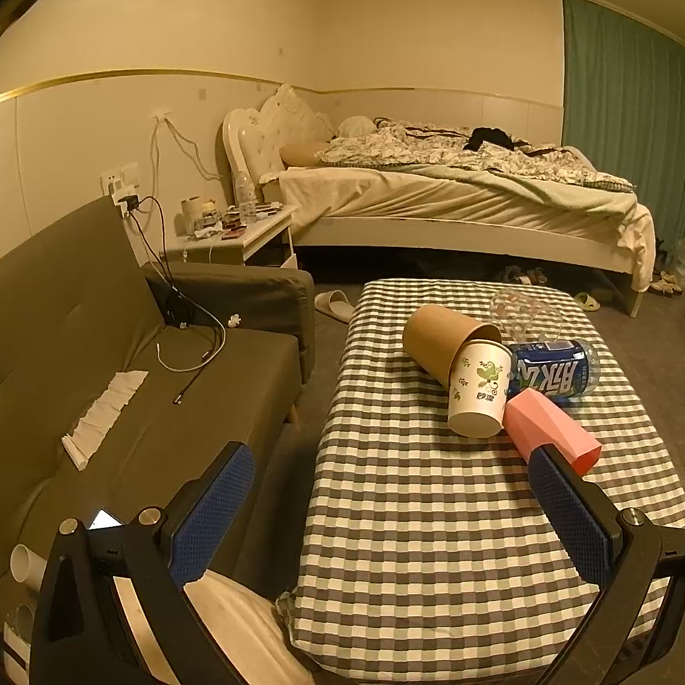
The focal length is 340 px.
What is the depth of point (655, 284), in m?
1.724
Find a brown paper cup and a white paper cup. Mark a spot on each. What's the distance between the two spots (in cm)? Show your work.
Brown paper cup: pixel (434, 335), depth ≈ 35.0 cm
White paper cup: pixel (483, 364), depth ≈ 31.5 cm
Difference across the image ≈ 5.2 cm
Depth difference = 35.0 − 31.5 = 3.5 cm
Straight-line distance = √(difference across the image² + depth difference²) = √(5.2² + 3.5²) = 6.3 cm
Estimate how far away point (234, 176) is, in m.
1.219
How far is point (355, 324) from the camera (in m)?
0.485
